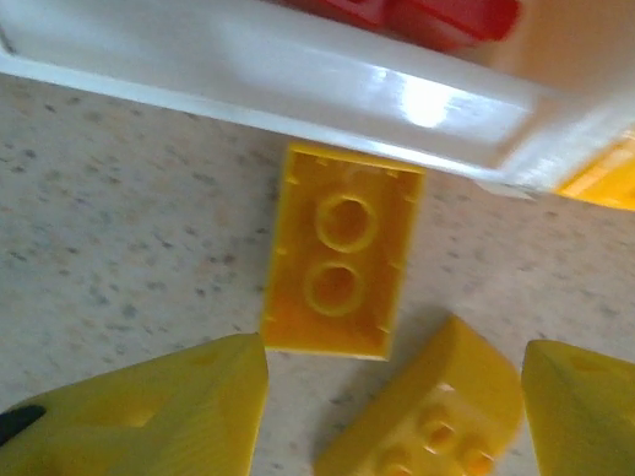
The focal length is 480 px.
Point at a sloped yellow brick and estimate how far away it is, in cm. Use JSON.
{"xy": [424, 422], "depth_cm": 12.5}
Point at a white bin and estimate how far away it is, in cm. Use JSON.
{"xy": [302, 66], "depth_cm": 8.1}
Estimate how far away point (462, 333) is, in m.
0.138
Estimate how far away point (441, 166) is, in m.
0.098
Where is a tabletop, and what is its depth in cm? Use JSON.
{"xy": [118, 201], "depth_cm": 11.9}
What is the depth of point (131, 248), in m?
0.122
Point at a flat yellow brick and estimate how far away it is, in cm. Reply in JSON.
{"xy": [342, 266], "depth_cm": 11.1}
